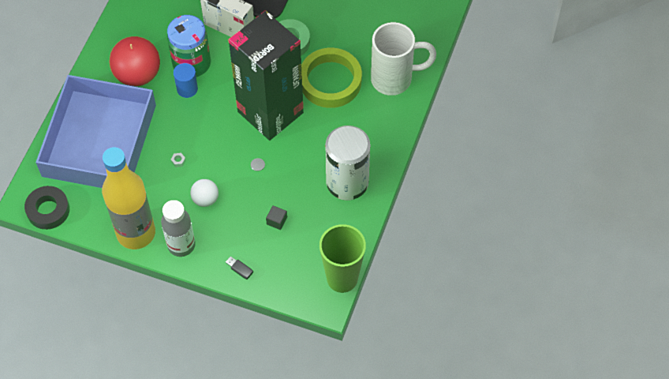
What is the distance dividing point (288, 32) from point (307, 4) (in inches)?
11.33

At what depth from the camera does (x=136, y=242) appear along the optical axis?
6.598 feet

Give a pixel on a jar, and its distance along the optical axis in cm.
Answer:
(188, 43), 209.2 cm

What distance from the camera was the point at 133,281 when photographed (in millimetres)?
2908

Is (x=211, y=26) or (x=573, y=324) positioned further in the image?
(x=573, y=324)

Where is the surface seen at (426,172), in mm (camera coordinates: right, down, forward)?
(208, -38, 3033)

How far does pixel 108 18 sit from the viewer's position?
2.232 meters

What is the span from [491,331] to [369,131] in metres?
0.869

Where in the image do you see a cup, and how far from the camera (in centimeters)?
[342,251], 197.9 centimeters

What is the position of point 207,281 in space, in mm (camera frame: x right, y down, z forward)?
(-191, 137, 2005)

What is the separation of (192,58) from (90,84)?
16.8 centimetres

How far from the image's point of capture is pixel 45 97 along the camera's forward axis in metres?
3.131

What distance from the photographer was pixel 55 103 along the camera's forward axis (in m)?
2.153

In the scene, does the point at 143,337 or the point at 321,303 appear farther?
the point at 143,337

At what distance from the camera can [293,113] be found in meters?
2.116

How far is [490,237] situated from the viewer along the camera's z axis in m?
2.956

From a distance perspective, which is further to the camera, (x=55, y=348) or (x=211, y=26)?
(x=55, y=348)

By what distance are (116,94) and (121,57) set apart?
2.56 inches

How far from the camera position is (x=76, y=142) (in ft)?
6.942
